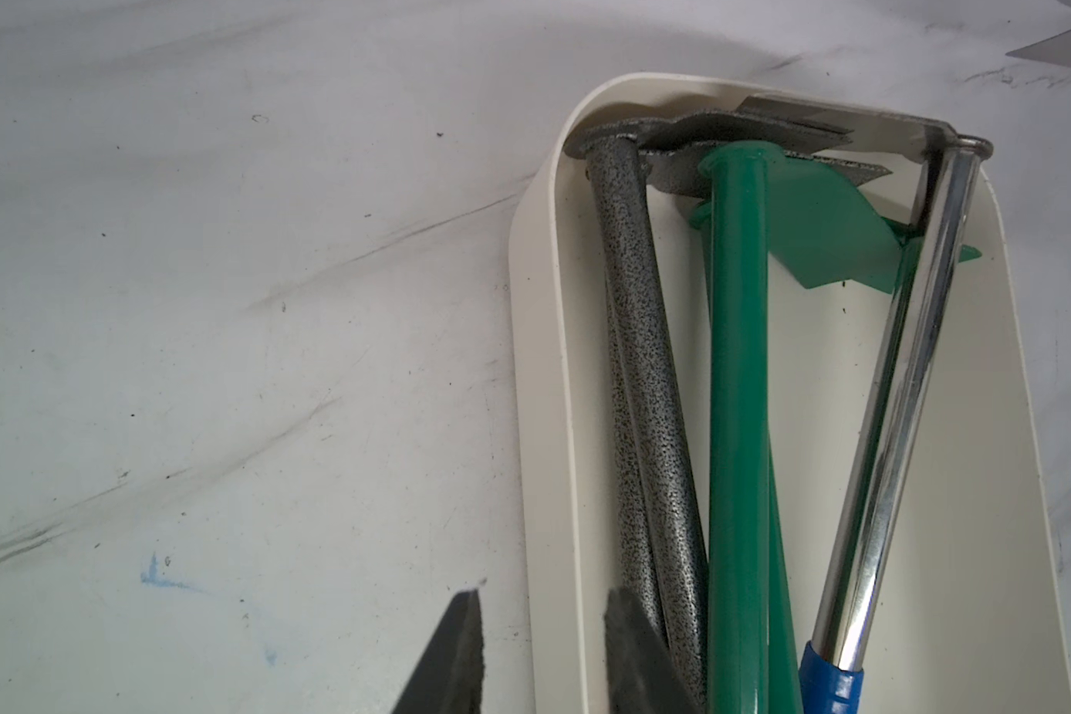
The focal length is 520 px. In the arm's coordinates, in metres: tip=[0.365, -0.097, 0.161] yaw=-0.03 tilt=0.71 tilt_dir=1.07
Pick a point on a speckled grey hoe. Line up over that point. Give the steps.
Speckled grey hoe: at (635, 552)
Going straight down, the gripper lands at: (403, 488)
Error right in the image ≈ 0.096 m
Error up in the image ≈ -0.025 m
Image right, in the arm's axes = (cos(yaw), sin(yaw)) = (cos(-0.03), sin(-0.03)) = (1.000, -0.030)
Image up, in the arm's axes = (-sin(yaw), cos(yaw)) = (0.030, 1.000)
Move = error right * image right + error up * image up = 0.096 * (1.000, -0.030) + (-0.025) * (0.030, 1.000) = (0.095, -0.028) m
Goal = tip + move = (0.365, -0.097) + (0.095, -0.028) = (0.460, -0.125) m
Length of the move = sqrt(0.095^2 + (-0.028)^2) = 0.099 m
Lined up before moving (within 0.02 m)? 0.099 >= 0.02, so no
